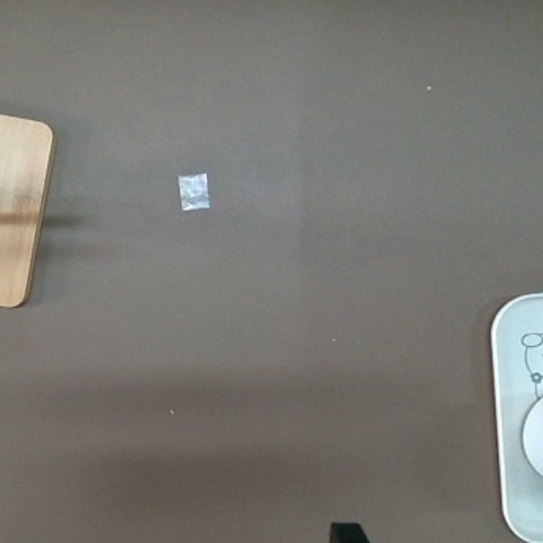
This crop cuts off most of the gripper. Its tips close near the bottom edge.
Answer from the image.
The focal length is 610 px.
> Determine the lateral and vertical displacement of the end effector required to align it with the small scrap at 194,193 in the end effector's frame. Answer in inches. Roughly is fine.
Right by 1 inch, up by 5 inches.
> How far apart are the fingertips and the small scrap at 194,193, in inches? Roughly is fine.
15 inches.
